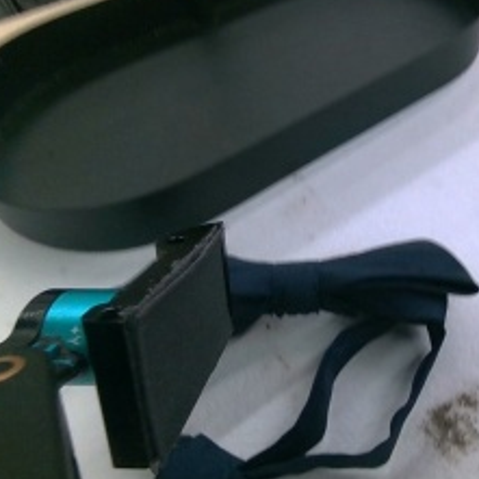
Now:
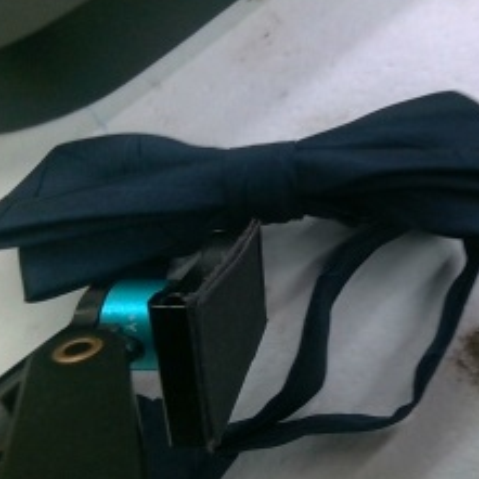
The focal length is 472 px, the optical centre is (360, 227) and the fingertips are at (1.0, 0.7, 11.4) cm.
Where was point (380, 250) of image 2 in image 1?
[372, 344]
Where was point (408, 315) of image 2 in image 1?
[389, 392]
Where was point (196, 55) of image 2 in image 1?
[255, 210]
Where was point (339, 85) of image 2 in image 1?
[350, 234]
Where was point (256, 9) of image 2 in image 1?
[298, 184]
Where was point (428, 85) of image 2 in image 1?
[410, 236]
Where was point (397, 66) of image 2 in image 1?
[391, 223]
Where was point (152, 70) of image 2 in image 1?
[225, 217]
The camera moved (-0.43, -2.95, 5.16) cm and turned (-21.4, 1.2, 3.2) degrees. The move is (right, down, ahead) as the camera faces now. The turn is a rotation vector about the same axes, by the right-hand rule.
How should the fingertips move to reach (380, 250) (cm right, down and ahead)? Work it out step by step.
Same point in image 1: (372, 344)
Lens distortion: small
With the camera's turn undone = (372, 344) rotated by (21.4, -1.2, -3.2) degrees = (363, 165)
Parallax in y = 165 − 250 = -85 px
Pixels from centre = 165 − 227 = -62 px
Depth = (focal length × move down − pixels from centre × move ahead) ÷ parallax = (472 × (-2.95) − (-62) × 5.16) ÷ (-85) = (-1392.4 − (-319.92)) ÷ (-85) = -1072.48 ÷ (-85) = 12.6 cm
Right of the camera = (x − centre x) × depth ÷ focal length = (380 − 360) × 12.6 ÷ 472 = 0.5 cm
Down from the camera = (y − centre y) × depth ÷ focal length = (250 − 227) × 12.6 ÷ 472 = 0.6 cm
From the fingertips = (right, down, depth) − fingertips = (0.5, 0.6, 12.6) − (1.0, 0.7, 11.4) = (-0.5, -0.1, 1.2) cm
Between the fingers? maybe
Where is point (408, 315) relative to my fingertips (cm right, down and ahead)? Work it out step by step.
Same point in image 1: (389, 392)
Lens distortion: small
With the camera's turn undone = (389, 392) rotated by (21.4, -1.2, -3.2) degrees = (382, 208)
Parallax in y = 208 − 315 = -107 px
Pixels from centre = 208 − 227 = -19 px
Depth = (focal length × move down − pixels from centre × move ahead) ÷ parallax = (472 × (-2.95) − (-19) × 5.16) ÷ (-107) = (-1392.4 − (-98.04)) ÷ (-107) = -1294.36 ÷ (-107) = 12.1 cm
Right of the camera = (x − centre x) × depth ÷ focal length = (408 − 360) × 12.1 ÷ 472 = 1.2 cm
Down from the camera = (y − centre y) × depth ÷ focal length = (315 − 227) × 12.1 ÷ 472 = 2.3 cm
From the fingertips = (right, down, depth) − fingertips = (1.2, 2.3, 12.1) − (1.0, 0.7, 11.4) = (0.2, 1.6, 0.7) cm
Between the fingers? maybe
